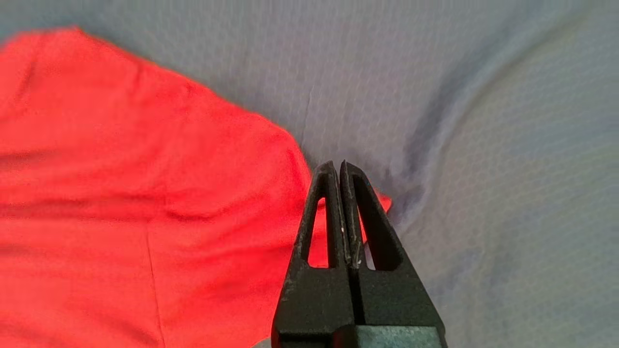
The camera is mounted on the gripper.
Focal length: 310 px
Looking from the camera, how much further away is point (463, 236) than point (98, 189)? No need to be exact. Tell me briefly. Around 3 cm, I think.
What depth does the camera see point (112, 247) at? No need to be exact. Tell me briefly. Estimated at 18 cm.
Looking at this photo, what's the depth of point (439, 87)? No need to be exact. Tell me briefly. Maybe 20 cm.
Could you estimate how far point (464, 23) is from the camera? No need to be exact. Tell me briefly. That's 19 cm.
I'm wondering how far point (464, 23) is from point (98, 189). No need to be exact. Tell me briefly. Somewhere around 24 cm.
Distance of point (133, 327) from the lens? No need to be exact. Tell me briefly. About 18 cm from the camera.
